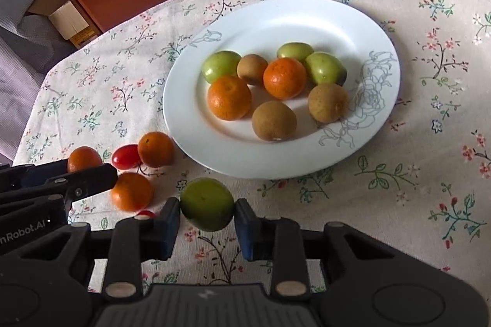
Q: If a claw at its widest opening fit the white plate at (376, 39) with no room to spare, could it pick up the green jujube?
A: yes
Q: On a crowded shelf, which would be easier to squeeze into a gap, the green jujube or the white plate at (376, 39)?
A: the green jujube
Q: In an upside-down mirrored copy of this picture, flipped only top to bottom, which half holds the part of the white plate at (376, 39): left or right?
A: right
